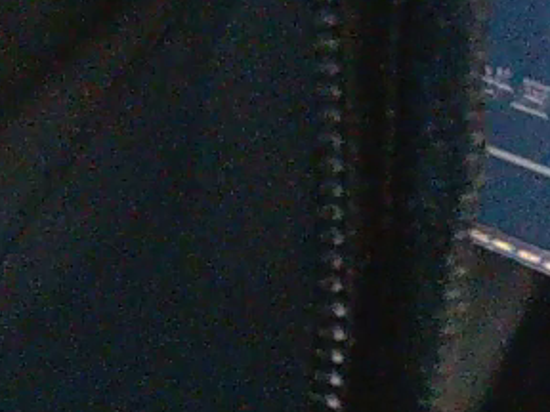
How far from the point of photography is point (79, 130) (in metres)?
0.155

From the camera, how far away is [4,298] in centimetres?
15.3

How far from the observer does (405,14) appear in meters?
0.058

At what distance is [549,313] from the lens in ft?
0.559

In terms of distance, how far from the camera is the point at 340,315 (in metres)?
0.060

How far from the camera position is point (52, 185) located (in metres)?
0.155

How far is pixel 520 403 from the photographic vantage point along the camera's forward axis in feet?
0.564

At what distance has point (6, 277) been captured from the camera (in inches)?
6.08

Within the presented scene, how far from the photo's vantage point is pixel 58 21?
15.1 centimetres

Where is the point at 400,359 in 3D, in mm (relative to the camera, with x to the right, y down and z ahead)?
(10, 12, 58)
